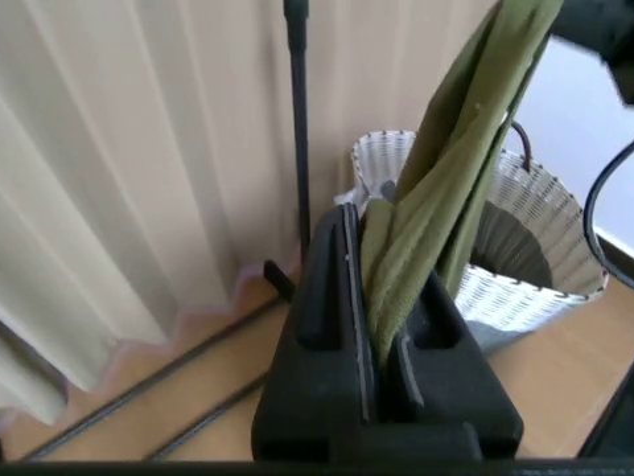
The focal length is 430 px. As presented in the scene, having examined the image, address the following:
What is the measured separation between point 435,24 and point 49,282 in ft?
3.29

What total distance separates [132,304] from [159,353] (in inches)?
7.58

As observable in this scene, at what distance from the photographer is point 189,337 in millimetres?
1127

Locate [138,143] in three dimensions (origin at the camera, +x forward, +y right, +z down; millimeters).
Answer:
(776, -318, -170)

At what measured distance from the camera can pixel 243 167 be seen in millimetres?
991

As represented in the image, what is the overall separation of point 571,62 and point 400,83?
0.53m

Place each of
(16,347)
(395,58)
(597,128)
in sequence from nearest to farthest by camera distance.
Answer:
(16,347) → (395,58) → (597,128)

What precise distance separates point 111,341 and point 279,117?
67.8 centimetres

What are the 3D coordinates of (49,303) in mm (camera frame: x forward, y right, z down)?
(861, -526, 129)

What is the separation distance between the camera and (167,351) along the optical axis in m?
1.10

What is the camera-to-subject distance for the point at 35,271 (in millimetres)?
812

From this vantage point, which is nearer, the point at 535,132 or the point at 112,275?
the point at 112,275

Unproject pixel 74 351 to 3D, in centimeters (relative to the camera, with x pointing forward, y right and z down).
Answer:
(95.6, -53.0, 24.8)

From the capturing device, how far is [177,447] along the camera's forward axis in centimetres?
96.7

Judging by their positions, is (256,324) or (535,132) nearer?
(256,324)

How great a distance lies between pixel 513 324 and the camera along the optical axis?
744 mm

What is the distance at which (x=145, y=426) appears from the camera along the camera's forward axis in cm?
99.5

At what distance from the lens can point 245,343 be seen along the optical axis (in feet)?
3.70

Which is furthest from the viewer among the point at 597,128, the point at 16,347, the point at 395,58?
the point at 597,128

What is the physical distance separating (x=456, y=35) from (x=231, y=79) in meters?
0.57

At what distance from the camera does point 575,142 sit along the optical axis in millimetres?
1275

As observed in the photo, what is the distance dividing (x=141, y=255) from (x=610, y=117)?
1267 mm

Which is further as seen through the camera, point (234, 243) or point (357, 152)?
point (234, 243)
